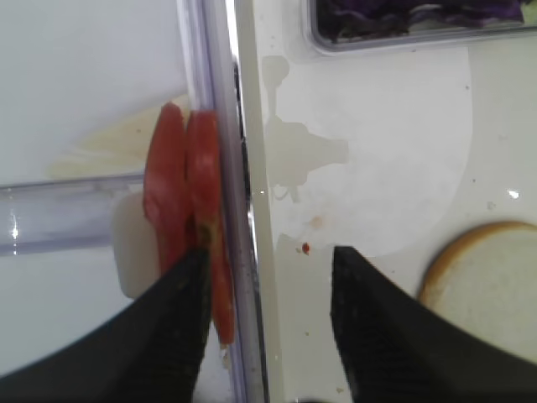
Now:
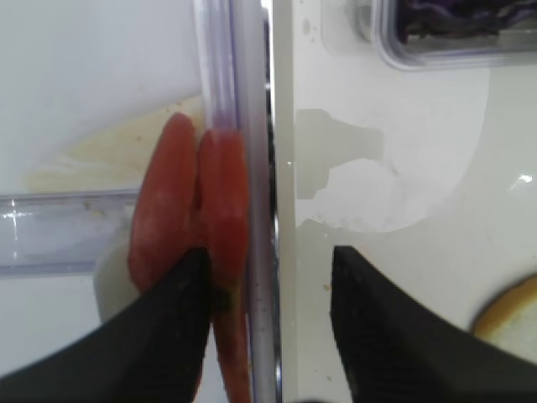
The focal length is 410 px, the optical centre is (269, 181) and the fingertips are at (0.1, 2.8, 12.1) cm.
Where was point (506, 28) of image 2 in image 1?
[410, 26]
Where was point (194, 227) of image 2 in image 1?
[184, 184]
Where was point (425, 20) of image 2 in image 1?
[352, 25]
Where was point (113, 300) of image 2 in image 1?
[128, 236]
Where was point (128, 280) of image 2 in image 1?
[143, 217]
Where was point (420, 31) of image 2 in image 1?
[350, 34]
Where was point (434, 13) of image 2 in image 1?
[353, 17]
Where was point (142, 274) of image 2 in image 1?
[153, 213]
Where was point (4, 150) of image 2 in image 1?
[29, 144]
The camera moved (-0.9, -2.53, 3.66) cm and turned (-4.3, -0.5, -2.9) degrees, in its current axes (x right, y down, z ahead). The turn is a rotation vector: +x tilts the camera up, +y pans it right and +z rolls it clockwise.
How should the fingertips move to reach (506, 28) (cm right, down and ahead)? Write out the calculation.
Same point in image 1: (410, 26)
Lens distortion: small
Without the rotation = (410, 26) rotated by (4.3, 0.5, 2.9) degrees = (427, -3)
Shift in x = 427 − 506 = -79 px
Pixels from centre = 427 − 269 = 158 px
Depth = (focal length × move right − pixels from centre × move ahead) ÷ shift = (410 × (-0.9) − 158 × 3.66) ÷ (-79) = (-369 − 578.28) ÷ (-79) = -947.28 ÷ (-79) = 12.0 cm
Right of the camera = (x − centre x) × depth ÷ focal length = (506 − 269) × 12.0 ÷ 410 = 6.9 cm
Down from the camera = (y − centre y) × depth ÷ focal length = (28 − 181) × 12.0 ÷ 410 = -4.5 cm
Offset = (right, down, depth) − fingertips = (6.9, -4.5, 12.0) − (0.1, 2.8, 12.1) = (6.8, -7.3, -0.1) cm
Between the fingers? no
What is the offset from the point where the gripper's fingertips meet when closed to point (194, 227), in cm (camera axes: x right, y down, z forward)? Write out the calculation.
Same point in image 1: (184, 184)
Lens distortion: small
Without the rotation = (184, 184) rotated by (4.3, 0.5, 2.9) degrees = (188, 149)
Shift in y = 149 − 227 = -78 px
Pixels from centre = 149 − 181 = -32 px
Depth = (focal length × move down − pixels from centre × move ahead) ÷ shift = (410 × (-2.53) − (-32) × 3.66) ÷ (-78) = (-1037.3 − (-117.12)) ÷ (-78) = -920.18 ÷ (-78) = 11.8 cm
Right of the camera = (x − centre x) × depth ÷ focal length = (194 − 269) × 11.8 ÷ 410 = -2.2 cm
Down from the camera = (y − centre y) × depth ÷ focal length = (227 − 181) × 11.8 ÷ 410 = 1.3 cm
Offset = (right, down, depth) − fingertips = (-2.2, 1.3, 11.8) − (0.1, 2.8, 12.1) = (-2.3, -1.5, -0.3) cm
Between the fingers? maybe
